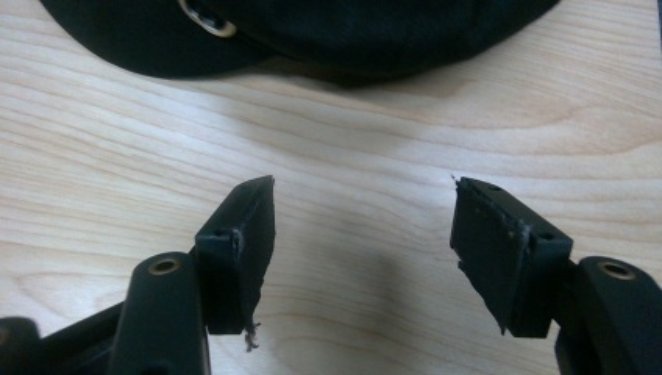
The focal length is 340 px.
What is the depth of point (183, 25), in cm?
13.8
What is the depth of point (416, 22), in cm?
10.5
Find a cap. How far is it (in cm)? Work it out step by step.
Position in the image: (164, 38)
Edges: (75, 39), (505, 39)
Apparent size = 505 − 75 = 430 px
Actual size ≈ 18.7 cm
Depth = focal length × actual size ÷ apparent size = 340 × 18.7 ÷ 430 = 14.8 cm
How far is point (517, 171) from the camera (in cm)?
15.2
